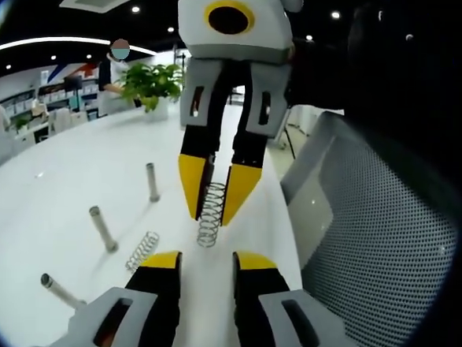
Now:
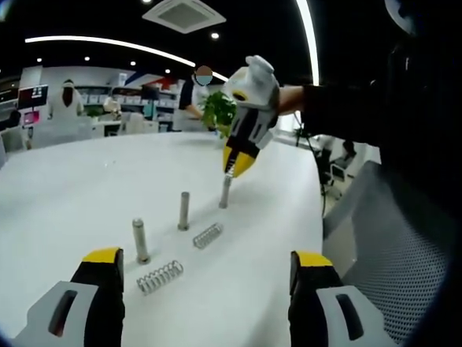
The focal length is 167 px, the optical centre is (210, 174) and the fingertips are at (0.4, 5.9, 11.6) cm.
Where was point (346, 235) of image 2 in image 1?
[315, 194]
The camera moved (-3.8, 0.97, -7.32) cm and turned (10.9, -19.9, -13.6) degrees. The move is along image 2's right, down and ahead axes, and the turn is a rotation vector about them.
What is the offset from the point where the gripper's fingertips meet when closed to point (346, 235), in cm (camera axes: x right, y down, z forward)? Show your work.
Match in image 1: (315, 194)
Lens distortion: too large to triangulate
Depth: about 21.3 cm
Right of the camera: about 24.7 cm
Down from the camera: about 11.1 cm
Offset = (right, down, depth) - fingertips = (24.7, 11.1, 21.3) - (0.4, 5.9, 11.6) = (24.3, 5.2, 9.7) cm
Is that point where the fingertips would close? no
